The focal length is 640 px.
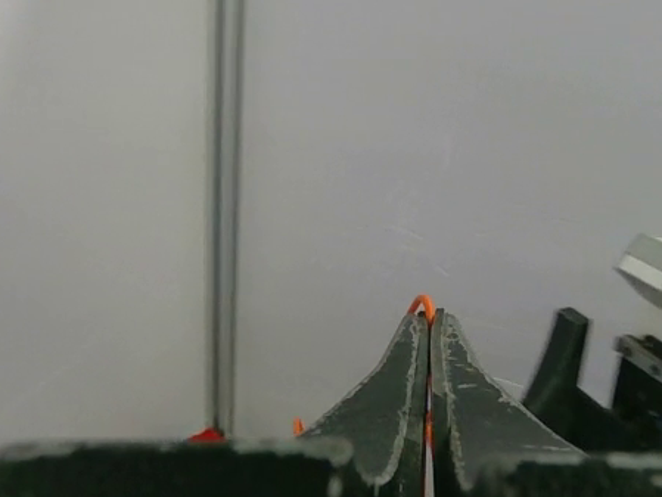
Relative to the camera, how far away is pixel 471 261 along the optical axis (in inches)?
27.64

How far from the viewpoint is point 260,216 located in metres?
0.778

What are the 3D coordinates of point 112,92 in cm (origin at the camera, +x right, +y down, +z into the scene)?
(-18.3, -13.4, 58.2)

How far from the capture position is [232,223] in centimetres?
78.3

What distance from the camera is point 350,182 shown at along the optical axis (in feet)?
2.358

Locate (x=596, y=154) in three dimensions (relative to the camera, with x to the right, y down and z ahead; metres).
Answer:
(0.268, -0.096, 0.607)

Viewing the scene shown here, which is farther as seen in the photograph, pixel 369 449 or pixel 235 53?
pixel 235 53

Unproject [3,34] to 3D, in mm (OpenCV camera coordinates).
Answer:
(-219, -146, 473)

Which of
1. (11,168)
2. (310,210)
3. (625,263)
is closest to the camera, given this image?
(625,263)

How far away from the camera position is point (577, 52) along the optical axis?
1.903 feet

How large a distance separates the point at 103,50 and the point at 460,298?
0.433 metres

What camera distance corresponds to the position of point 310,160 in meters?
0.726

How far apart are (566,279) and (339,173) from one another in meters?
0.278

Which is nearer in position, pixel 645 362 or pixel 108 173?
pixel 645 362

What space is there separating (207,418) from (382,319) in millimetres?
299

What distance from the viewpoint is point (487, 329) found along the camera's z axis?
724mm

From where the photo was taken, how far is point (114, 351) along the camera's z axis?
2.205 feet

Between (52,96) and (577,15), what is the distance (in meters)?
0.455

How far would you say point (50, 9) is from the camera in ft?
1.650

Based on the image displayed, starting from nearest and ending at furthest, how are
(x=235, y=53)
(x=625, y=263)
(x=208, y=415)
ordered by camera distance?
(x=625, y=263) < (x=235, y=53) < (x=208, y=415)

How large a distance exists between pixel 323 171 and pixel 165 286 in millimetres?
213

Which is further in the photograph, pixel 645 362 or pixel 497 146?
pixel 497 146

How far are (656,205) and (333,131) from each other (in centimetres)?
35.1
